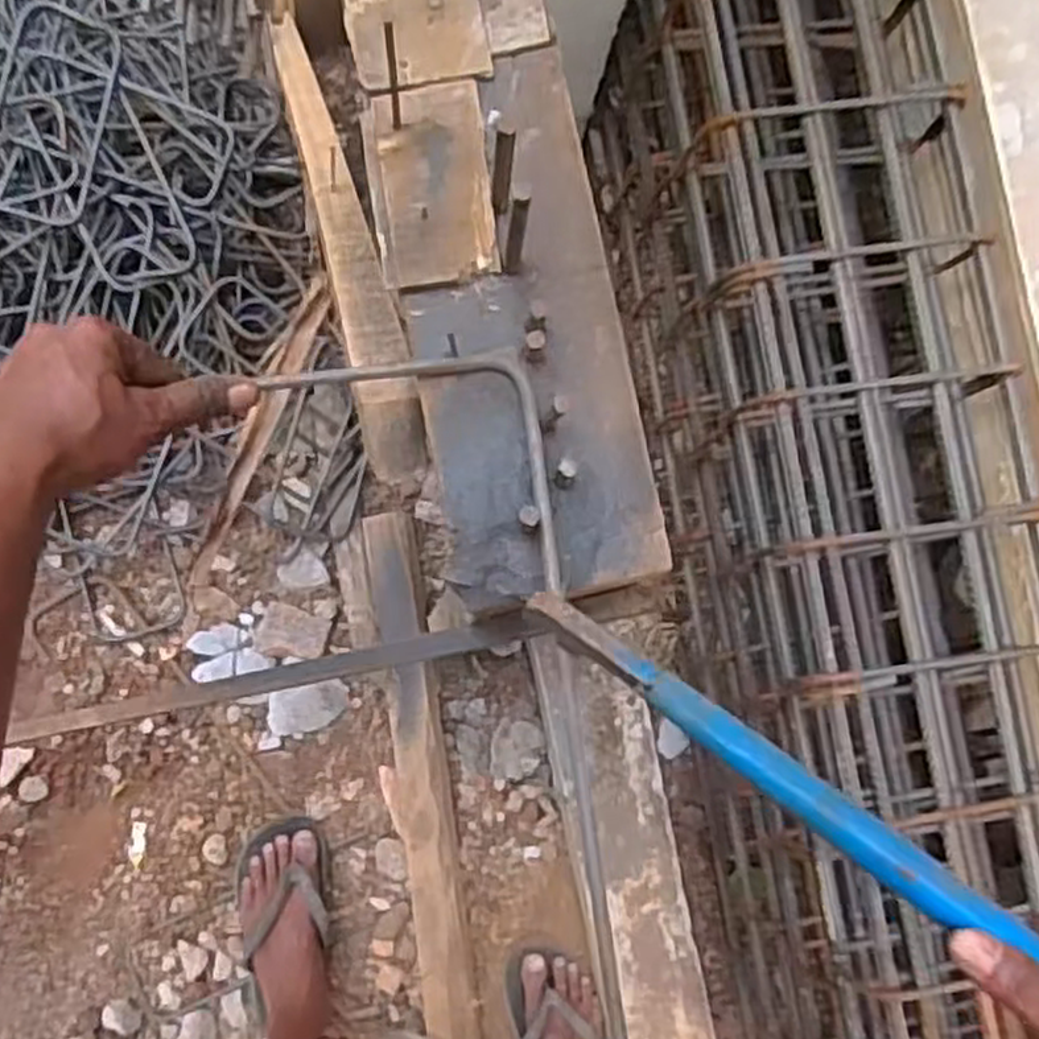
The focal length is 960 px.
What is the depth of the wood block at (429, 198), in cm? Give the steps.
Opposite edges: (416, 88), (444, 284)
Real span ~ 11.5 cm
Span in the image = sqrt((444 - 416)**2 + (284 - 88)**2) = 198 px
Depth = focal length * real span / span in the image = 960 * 11.5 / 198 = 55.8 cm
